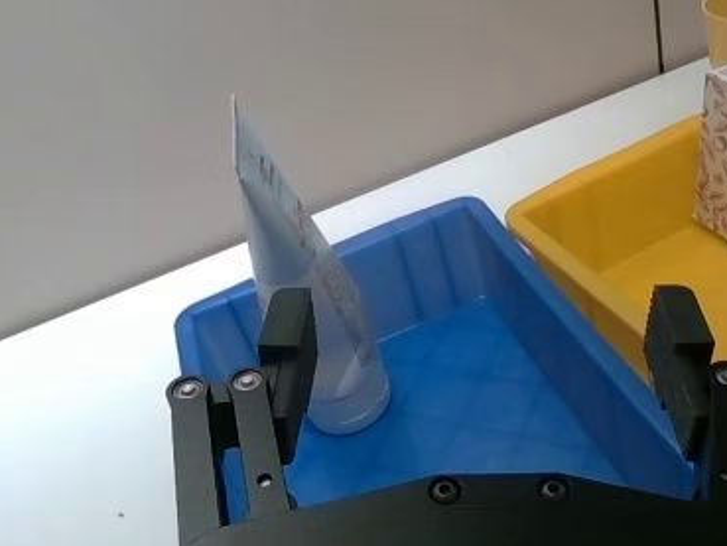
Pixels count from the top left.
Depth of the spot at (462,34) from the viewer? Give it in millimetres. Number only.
560
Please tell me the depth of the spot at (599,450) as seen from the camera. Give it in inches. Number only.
13.3
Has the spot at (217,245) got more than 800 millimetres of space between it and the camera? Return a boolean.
false
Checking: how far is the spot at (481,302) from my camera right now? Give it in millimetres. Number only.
438
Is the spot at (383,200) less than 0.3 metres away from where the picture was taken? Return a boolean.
false
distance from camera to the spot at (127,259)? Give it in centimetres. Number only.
54.5
